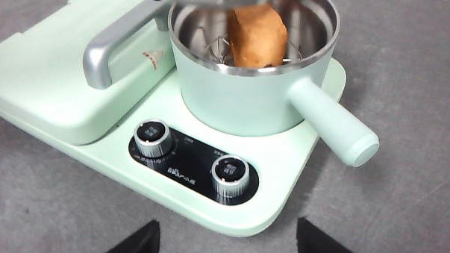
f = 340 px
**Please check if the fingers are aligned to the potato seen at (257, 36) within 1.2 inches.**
no

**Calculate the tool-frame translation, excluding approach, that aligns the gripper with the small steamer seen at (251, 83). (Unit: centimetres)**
1.9 right, 2.3 up

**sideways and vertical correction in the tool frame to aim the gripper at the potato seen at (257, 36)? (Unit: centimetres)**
2.7 right, 5.7 up

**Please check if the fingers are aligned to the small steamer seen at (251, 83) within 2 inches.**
yes

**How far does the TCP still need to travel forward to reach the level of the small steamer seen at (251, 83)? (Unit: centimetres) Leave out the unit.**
17.5

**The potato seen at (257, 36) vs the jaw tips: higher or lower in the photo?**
higher

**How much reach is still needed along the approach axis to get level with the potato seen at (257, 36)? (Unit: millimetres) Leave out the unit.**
215

